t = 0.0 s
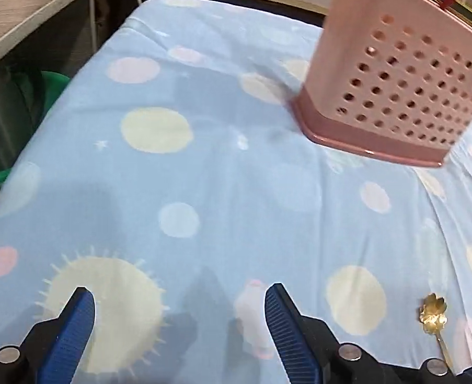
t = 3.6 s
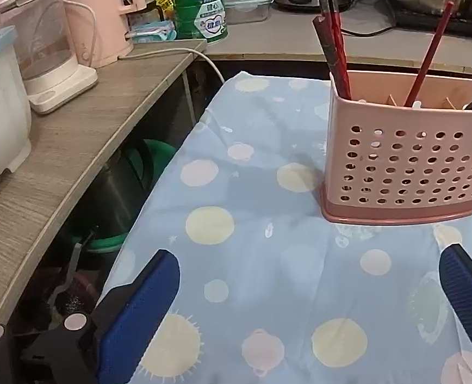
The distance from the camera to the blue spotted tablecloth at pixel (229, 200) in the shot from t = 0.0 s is 20.1 cm.
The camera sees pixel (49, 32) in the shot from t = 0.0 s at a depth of 51.4 cm.
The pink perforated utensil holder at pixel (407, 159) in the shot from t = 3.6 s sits 26.8 cm from the camera.
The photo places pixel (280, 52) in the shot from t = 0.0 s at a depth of 36.2 cm.
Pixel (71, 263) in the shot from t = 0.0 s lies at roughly 15.0 cm from the camera.
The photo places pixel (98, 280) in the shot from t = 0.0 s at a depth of 14.8 cm.
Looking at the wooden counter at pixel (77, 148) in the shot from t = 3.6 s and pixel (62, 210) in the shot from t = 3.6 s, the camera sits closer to pixel (62, 210) in the shot from t = 3.6 s.
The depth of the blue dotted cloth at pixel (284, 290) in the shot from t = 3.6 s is 29.5 cm.
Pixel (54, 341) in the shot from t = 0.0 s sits 7.1 cm from the camera.
